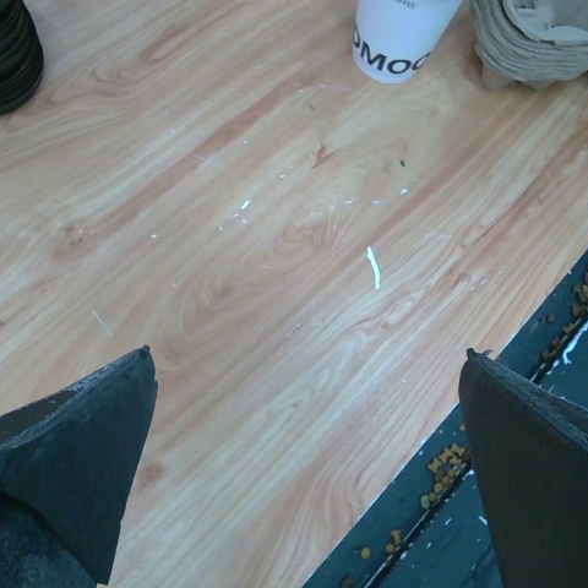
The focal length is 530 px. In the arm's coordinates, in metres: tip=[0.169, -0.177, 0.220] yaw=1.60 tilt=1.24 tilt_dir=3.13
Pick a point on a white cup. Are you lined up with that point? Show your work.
White cup: pixel (401, 25)
Going straight down, the gripper lands at: (269, 433)
Offset right in the image ≈ 0.082 m
Offset up in the image ≈ 0.285 m
Image right, in the arm's axes = (cos(yaw), sin(yaw)) = (cos(1.60), sin(1.60)) = (-0.029, 1.000)
Image up, in the arm's axes = (-sin(yaw), cos(yaw)) = (-1.000, -0.029)
Move = offset right × image right + offset up × image up = 0.082 × (-0.029, 1.000) + 0.285 × (-1.000, -0.029) = (-0.287, 0.074) m
Target = tip + move = (0.169, -0.177) + (-0.287, 0.074) = (-0.118, -0.103) m
Distance to move = √((-0.287)² + 0.074²) = 0.296 m
Lined up (within 0.02 m)? 0.296 ≥ 0.02, so no
